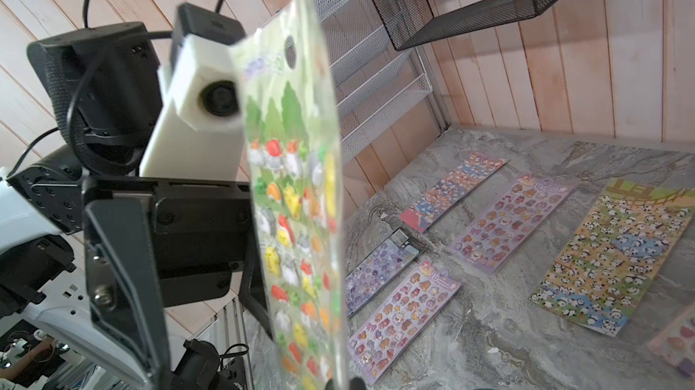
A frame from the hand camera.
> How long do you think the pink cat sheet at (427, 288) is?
19.2 centimetres
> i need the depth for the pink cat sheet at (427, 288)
51.7 centimetres
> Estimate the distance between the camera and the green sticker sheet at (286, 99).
9.4 centimetres
